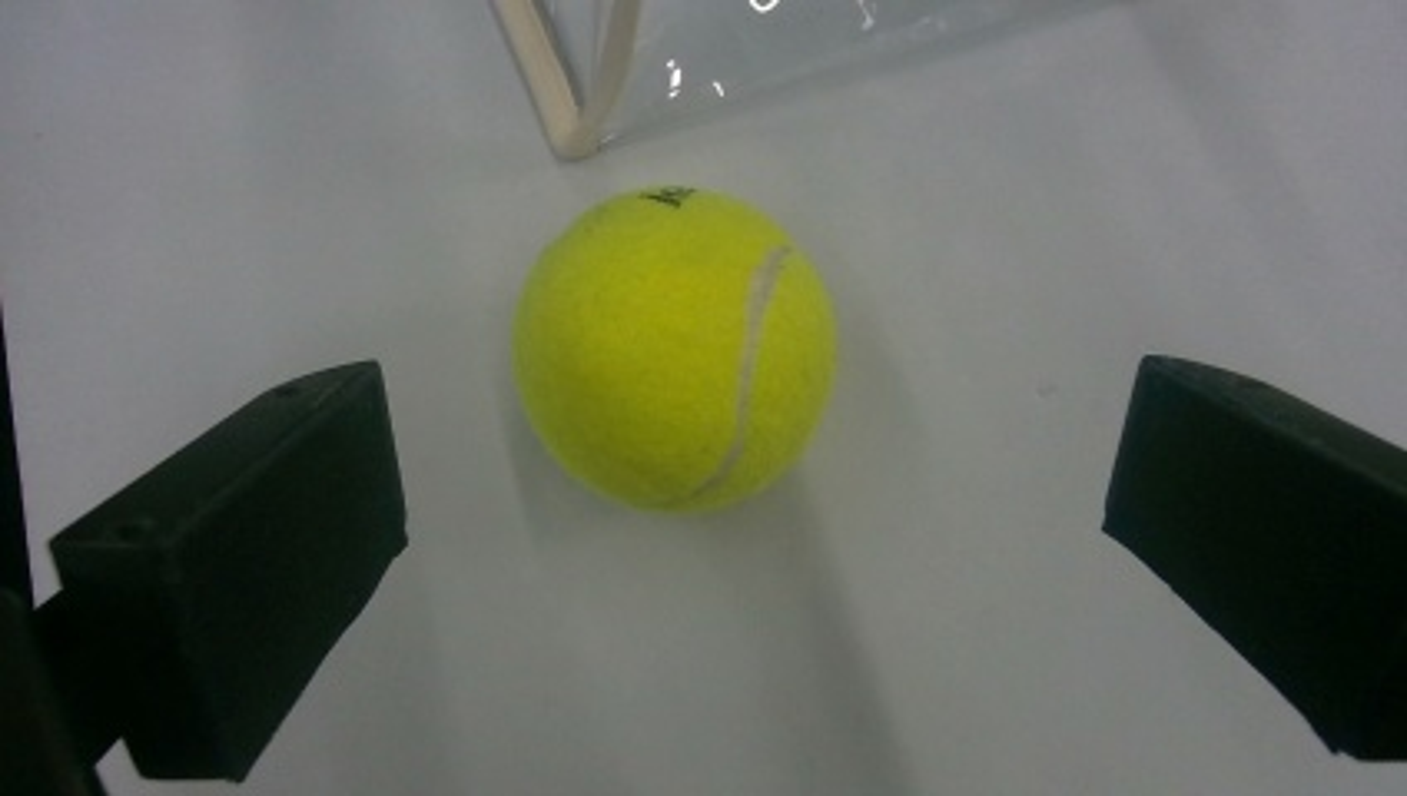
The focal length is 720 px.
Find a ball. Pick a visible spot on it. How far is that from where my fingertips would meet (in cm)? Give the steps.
Where the fingertips would meet: at (759, 439), depth ≈ 11.2 cm
Ball: at (675, 349), depth ≈ 12.1 cm
Ahead = object depth - fingertip depth = 12.1 - 11.2 = 0.9 cm
Right of the fingertips ≈ -1.3 cm
Down from the fingertips ≈ -1.5 cm
Total distance = sqrt(ahead^2 + right^2 + down^2) = sqrt(0.9^2 + (-1.3)^2 + (-1.5)^2) = 2.2 cm
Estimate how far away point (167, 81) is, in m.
0.207
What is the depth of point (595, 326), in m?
0.124
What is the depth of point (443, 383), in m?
0.183
